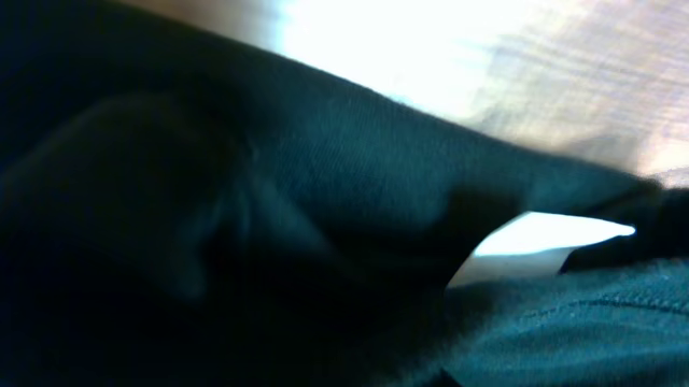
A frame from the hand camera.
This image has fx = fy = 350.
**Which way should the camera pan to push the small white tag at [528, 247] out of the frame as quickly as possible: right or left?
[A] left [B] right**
[A] left

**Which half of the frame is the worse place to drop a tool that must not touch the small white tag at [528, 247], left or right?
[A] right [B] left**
[A] right

